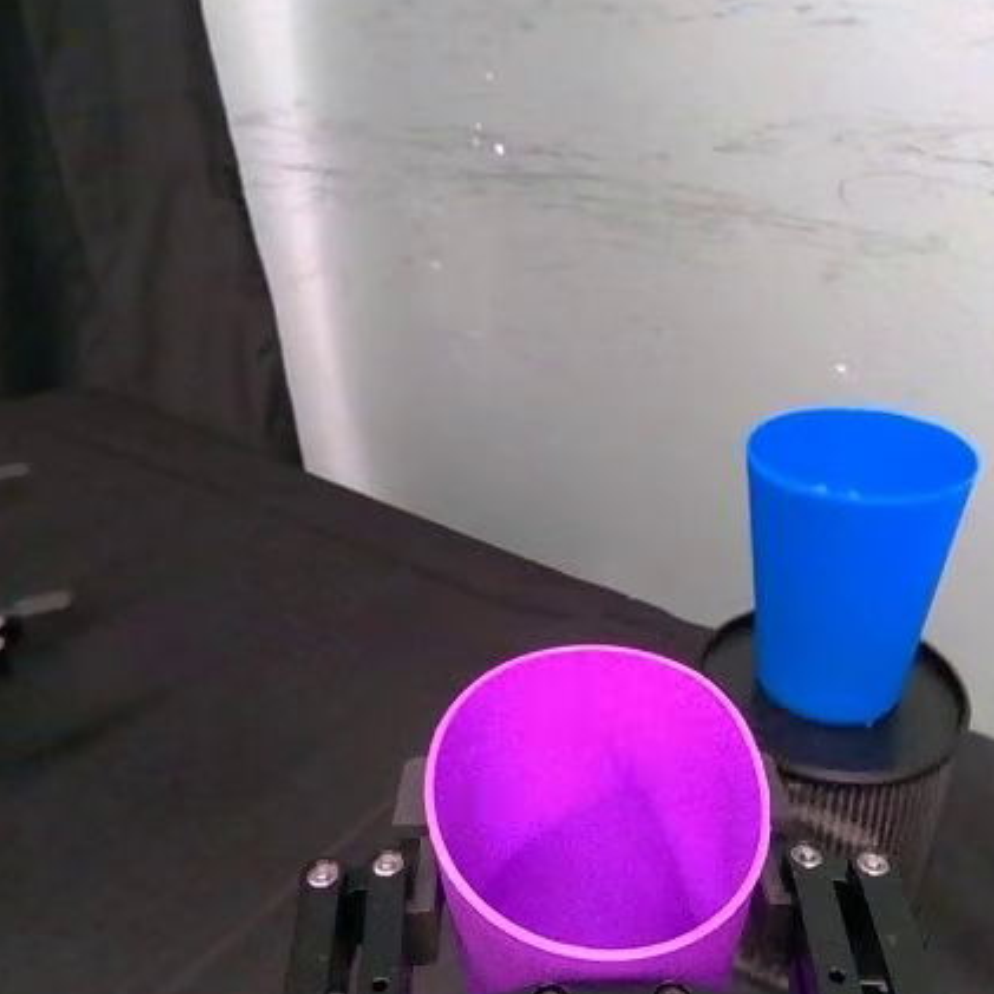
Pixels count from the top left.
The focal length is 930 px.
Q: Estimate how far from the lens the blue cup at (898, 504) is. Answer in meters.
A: 0.235 meters
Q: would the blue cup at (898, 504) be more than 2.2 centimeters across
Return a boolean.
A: true
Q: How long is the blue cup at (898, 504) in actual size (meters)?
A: 0.096 meters
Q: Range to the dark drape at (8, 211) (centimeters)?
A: 77.7 centimeters
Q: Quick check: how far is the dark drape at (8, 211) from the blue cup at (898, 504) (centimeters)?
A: 79.2 centimeters
